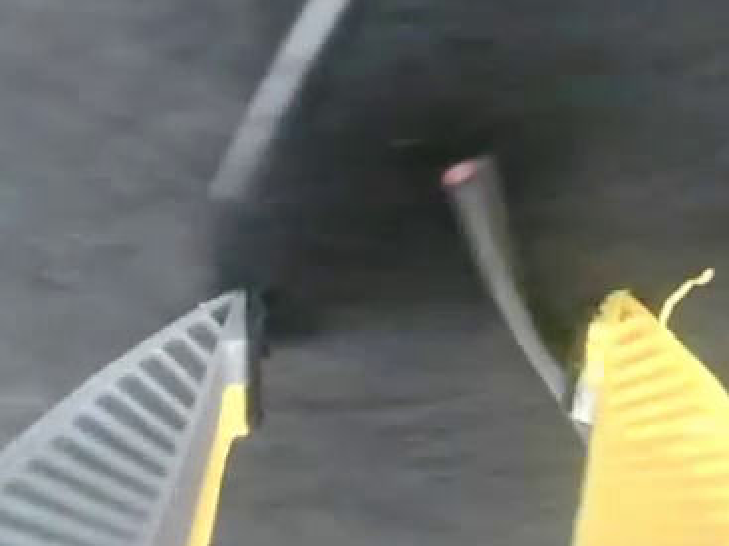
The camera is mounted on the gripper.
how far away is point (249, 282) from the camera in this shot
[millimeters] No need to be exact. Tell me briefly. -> Around 141 mm.
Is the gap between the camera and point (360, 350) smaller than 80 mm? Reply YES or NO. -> NO
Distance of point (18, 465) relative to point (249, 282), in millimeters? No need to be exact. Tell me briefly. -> 53 mm
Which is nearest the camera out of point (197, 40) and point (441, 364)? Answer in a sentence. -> Point (197, 40) is nearer.
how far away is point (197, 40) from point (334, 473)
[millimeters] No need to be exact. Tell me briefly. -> approx 89 mm
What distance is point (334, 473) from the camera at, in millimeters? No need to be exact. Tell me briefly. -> Maybe 171 mm.
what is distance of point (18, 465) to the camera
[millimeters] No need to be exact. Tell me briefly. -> Estimated at 94 mm.
